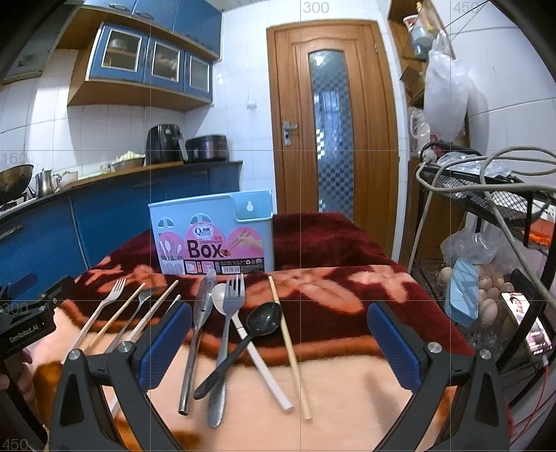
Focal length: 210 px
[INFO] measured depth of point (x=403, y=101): 997 millimetres
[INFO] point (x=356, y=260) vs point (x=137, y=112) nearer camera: point (x=356, y=260)
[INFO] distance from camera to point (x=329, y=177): 1387 millimetres
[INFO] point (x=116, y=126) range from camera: 906 millimetres
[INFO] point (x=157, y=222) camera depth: 285 millimetres
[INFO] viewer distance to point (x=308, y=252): 353 millimetres
